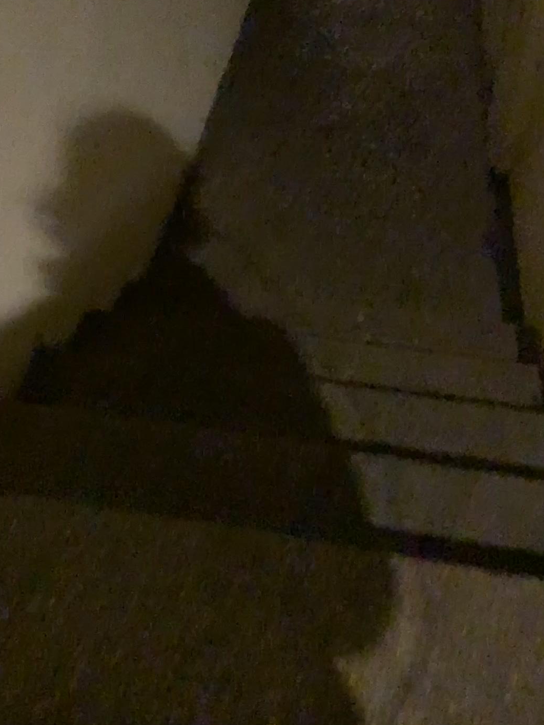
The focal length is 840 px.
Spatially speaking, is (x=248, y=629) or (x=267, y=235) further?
(x=267, y=235)

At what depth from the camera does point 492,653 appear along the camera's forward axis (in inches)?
49.0

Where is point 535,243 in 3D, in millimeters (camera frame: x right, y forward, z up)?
(852, 2706, 385)

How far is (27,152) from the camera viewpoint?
6.37ft

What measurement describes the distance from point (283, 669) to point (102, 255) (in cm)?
167

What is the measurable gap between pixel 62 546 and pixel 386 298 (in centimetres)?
185

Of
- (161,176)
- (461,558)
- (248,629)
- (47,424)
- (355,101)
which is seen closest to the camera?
(248,629)

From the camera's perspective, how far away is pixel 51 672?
1.21 metres

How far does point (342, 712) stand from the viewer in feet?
3.88

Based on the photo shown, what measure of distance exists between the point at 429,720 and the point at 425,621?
14 cm

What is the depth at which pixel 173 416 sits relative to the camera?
1.99 metres

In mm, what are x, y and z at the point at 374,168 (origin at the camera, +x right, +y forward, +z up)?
(446, 3630, 845)

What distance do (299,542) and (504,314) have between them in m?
1.76

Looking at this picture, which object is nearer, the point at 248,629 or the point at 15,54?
the point at 248,629

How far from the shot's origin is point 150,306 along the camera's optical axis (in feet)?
8.76

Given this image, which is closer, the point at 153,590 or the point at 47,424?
the point at 153,590

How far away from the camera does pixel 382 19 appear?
15.6ft

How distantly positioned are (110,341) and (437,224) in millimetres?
1623

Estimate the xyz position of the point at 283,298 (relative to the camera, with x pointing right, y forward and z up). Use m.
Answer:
(0.04, 2.90, 0.22)

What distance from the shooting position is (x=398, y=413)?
6.80 feet

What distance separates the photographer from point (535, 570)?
1.34 m

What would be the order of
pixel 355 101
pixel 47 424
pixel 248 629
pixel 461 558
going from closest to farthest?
pixel 248 629 → pixel 461 558 → pixel 47 424 → pixel 355 101

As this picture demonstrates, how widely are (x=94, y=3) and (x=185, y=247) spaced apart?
1.06 meters
